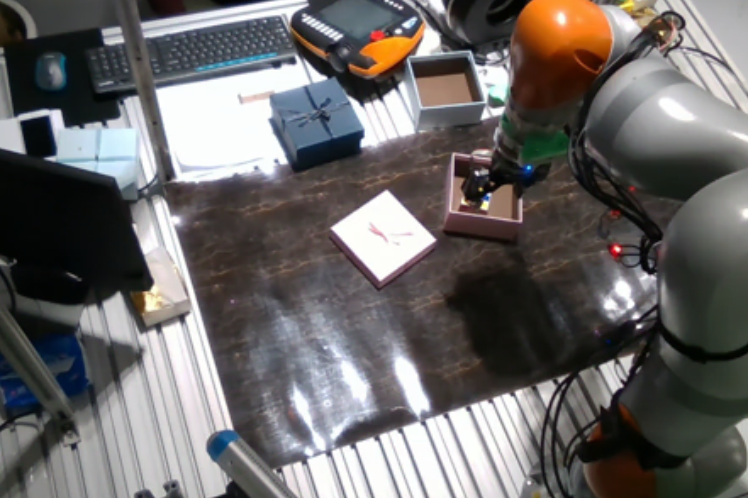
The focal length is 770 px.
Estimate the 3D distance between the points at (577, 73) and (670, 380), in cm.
39.7
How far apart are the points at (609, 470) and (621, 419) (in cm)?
6.6
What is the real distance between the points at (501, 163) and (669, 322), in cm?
47.2
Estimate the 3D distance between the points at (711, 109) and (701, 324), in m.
0.235
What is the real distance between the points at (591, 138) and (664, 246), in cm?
19.9
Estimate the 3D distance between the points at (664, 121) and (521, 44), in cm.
24.8
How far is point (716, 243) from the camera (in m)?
0.701
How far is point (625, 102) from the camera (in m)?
0.850
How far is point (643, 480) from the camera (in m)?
0.926
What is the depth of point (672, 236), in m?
0.740
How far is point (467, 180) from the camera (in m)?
1.258
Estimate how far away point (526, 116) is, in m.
1.076
